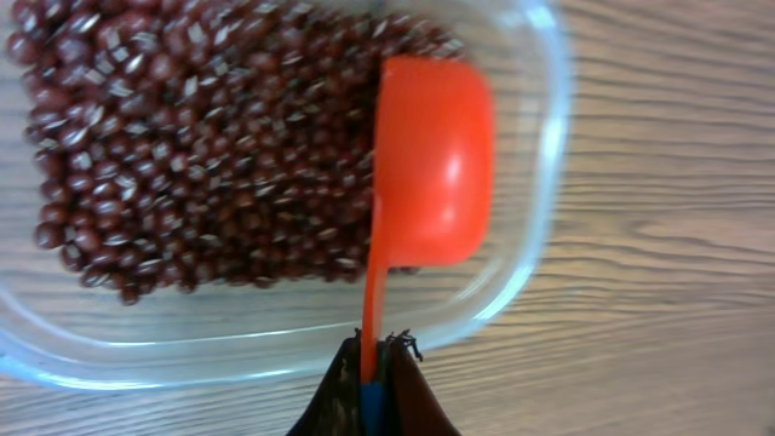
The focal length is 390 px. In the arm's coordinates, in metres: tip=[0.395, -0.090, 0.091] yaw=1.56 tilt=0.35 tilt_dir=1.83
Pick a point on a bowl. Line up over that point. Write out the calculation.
Bowl: pixel (227, 333)
Going straight down, the gripper lands at: (330, 257)
Gap right in the picture ≈ -0.044 m
Gap up in the picture ≈ -0.049 m
Picture right, in the arm's axes = (cos(yaw), sin(yaw)) = (cos(1.56), sin(1.56)) = (0.011, 1.000)
Picture up, in the arm's axes = (-sin(yaw), cos(yaw)) = (-1.000, 0.011)
Move = gap right × picture right + gap up × picture up = -0.044 × (0.011, 1.000) + (-0.049) × (-1.000, 0.011) = (0.049, -0.045) m
Goal = tip + move = (0.395, -0.090) + (0.049, -0.045) = (0.444, -0.135) m
Length of the move = √(0.049² + (-0.045)²) = 0.067 m
Already lined up (within 0.02 m)? 0.067 ≥ 0.02, so no
